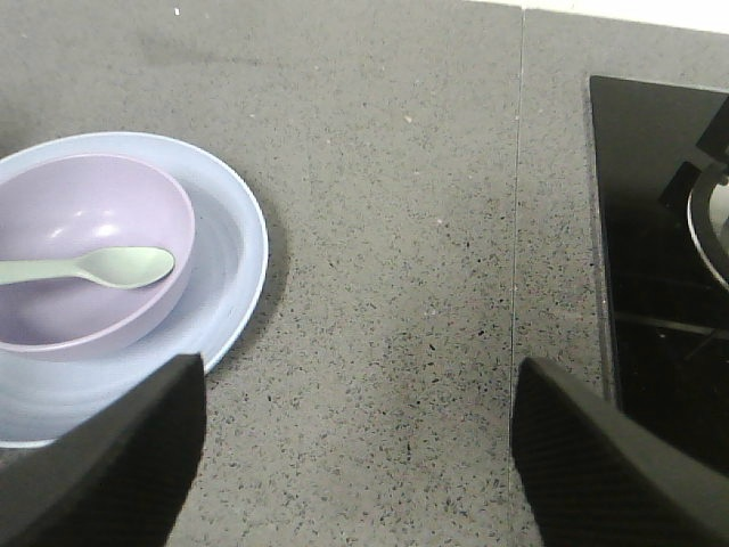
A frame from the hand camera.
- Is the plate at pixel [47, 398] closest to the left or right edge of the photo?
[A] left
[B] right
- A
- Which edge of the photo, left or right, is the plate at pixel [47, 398] nearer to?
[A] right
[B] left
- B
